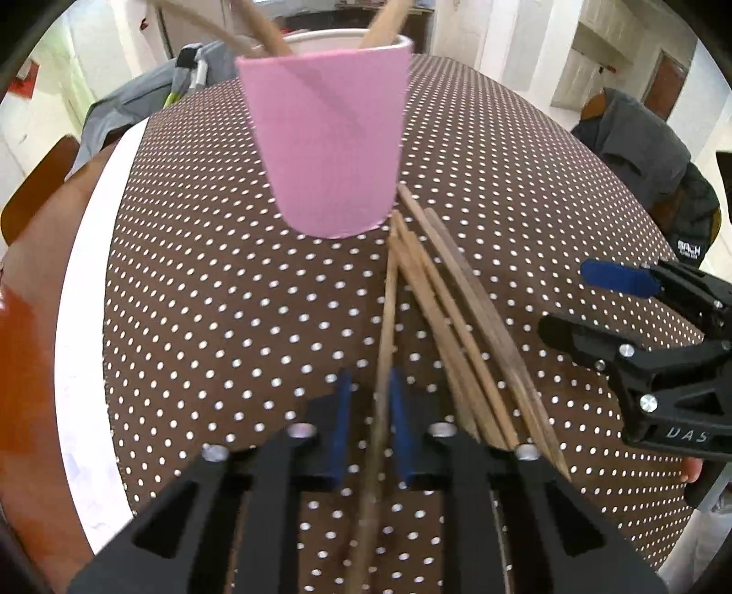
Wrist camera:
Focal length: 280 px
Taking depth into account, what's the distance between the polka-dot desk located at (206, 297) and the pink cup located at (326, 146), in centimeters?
10.2 centimeters

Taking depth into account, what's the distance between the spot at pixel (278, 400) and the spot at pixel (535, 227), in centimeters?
19.0 centimeters

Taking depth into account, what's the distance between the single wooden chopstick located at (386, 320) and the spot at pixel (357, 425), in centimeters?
5.0 centimeters

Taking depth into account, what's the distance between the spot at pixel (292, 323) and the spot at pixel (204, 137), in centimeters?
24.4 centimeters

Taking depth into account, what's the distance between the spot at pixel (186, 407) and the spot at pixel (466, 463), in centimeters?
12.7 centimeters

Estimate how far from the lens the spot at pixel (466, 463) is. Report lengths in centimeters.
6.2 centimeters

